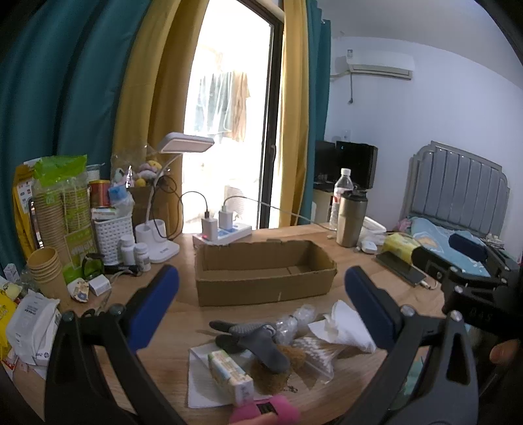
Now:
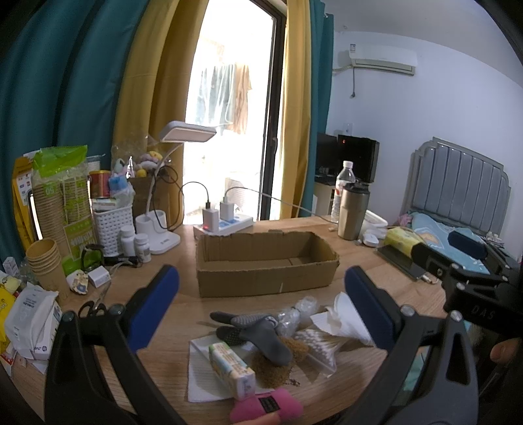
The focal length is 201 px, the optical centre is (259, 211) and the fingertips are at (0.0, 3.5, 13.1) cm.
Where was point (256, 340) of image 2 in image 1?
[254, 348]
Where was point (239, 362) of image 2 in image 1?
[238, 369]
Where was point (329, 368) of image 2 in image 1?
[327, 374]
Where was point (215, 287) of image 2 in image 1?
[214, 296]
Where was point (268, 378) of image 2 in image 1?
[266, 385]
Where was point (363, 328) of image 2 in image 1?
[362, 330]
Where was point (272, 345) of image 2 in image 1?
[270, 353]
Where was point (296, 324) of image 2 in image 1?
[294, 332]
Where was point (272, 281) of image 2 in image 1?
[270, 290]
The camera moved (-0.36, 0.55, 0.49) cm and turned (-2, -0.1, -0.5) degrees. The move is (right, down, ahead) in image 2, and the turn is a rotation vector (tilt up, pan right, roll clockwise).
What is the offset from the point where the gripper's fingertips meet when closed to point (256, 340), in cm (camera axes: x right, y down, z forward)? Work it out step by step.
Same point in image 1: (254, 348)
Lens distortion: too large to triangulate
Depth: about 19.1 cm
Right of the camera: about -0.3 cm
Down from the camera: about 14.3 cm
Offset = (right, down, depth) - fingertips = (-0.3, 14.3, 19.1) - (0.0, 3.5, 13.1) = (-0.3, 10.8, 6.0) cm
If I closed now, would that point be between the fingertips? no
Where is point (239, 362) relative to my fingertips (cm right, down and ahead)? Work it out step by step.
Same point in image 1: (238, 369)
Lens distortion: too large to triangulate
Depth: about 16.5 cm
Right of the camera: about -2.1 cm
Down from the camera: about 15.6 cm
Offset = (right, down, depth) - fingertips = (-2.1, 15.6, 16.5) - (0.0, 3.5, 13.1) = (-2.1, 12.1, 3.4) cm
If I closed now, would that point be between the fingertips? no
